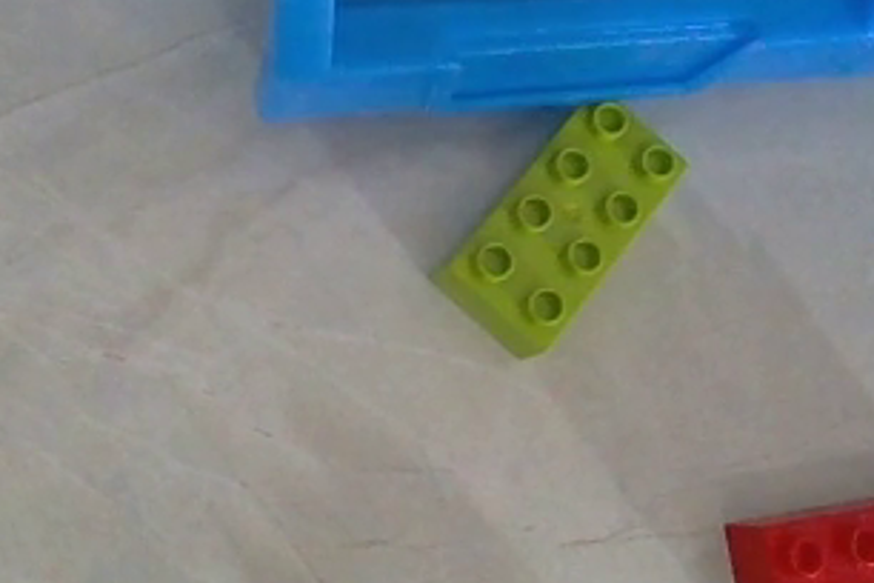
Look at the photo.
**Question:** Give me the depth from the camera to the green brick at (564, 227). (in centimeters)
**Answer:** 27.4cm

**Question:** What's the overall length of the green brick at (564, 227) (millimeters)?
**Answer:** 66mm

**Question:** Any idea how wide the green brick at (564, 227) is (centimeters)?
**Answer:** 3.1cm

